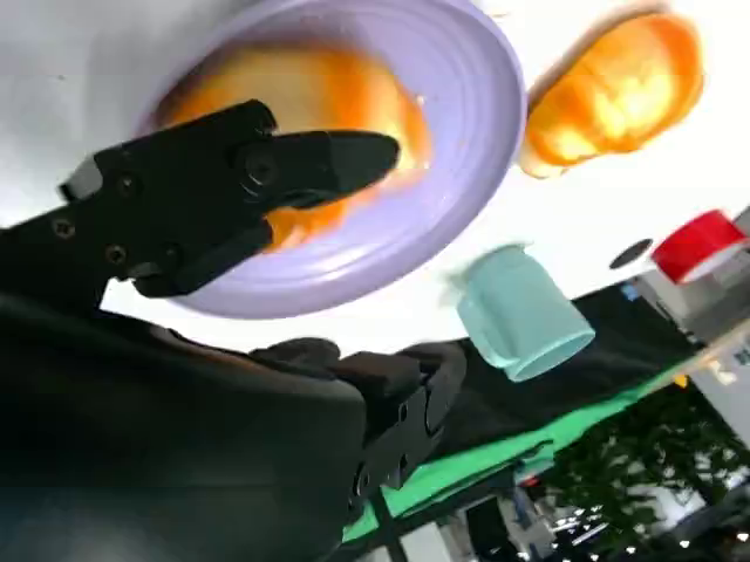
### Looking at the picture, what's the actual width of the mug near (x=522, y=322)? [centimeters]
around 11.5 cm

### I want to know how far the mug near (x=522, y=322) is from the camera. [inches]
around 14.0 in

